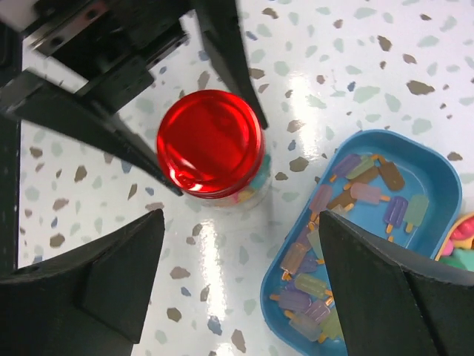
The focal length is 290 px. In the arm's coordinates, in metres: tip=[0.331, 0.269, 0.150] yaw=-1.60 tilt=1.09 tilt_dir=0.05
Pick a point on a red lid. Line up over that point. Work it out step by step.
Red lid: at (209, 140)
Spot straight below the gripper: (263, 229)
Gap right in the picture ≈ -0.018 m
Gap up in the picture ≈ 0.043 m
Picture right, in the arm's axes = (cos(yaw), sin(yaw)) = (cos(-1.60), sin(-1.60)) = (-0.029, -1.000)
Picture up, in the arm's axes = (-sin(yaw), cos(yaw)) = (1.000, -0.029)
Move = gap right * picture right + gap up * picture up = -0.018 * (-0.029, -1.000) + 0.043 * (1.000, -0.029) = (0.044, 0.017) m
New position = tip + move = (0.331, 0.269) + (0.044, 0.017) = (0.375, 0.286) m
Length of the move = sqrt(0.044^2 + 0.017^2) = 0.047 m
Lined up to begin with (within 0.02 m)? 0.047 >= 0.02, so no
